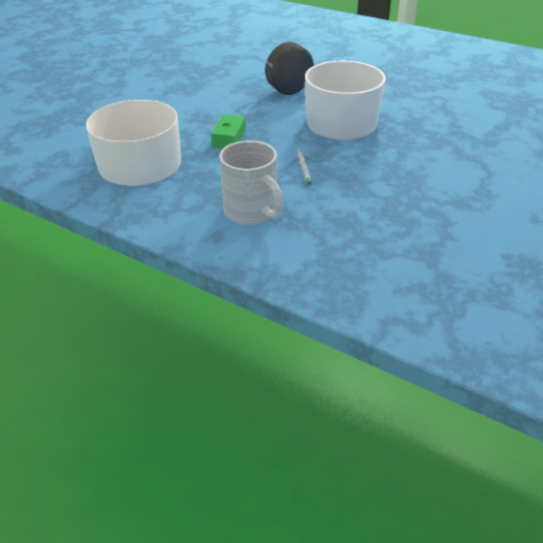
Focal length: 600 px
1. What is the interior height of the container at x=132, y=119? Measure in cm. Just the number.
6.9
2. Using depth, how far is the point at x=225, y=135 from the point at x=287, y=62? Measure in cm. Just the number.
21.2
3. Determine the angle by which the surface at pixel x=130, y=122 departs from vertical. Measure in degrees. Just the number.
2
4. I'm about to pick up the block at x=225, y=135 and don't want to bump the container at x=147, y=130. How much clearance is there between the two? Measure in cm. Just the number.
5.1
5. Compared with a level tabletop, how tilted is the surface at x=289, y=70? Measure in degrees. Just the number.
90
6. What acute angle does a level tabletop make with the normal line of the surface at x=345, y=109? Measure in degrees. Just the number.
2
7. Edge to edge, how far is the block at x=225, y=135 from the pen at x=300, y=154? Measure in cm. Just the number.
9.6
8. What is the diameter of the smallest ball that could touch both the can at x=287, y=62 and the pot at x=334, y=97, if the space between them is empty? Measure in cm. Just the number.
6.6
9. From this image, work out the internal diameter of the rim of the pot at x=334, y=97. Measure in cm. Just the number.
11.9
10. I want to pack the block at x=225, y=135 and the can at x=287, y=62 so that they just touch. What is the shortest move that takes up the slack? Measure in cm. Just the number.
12.2
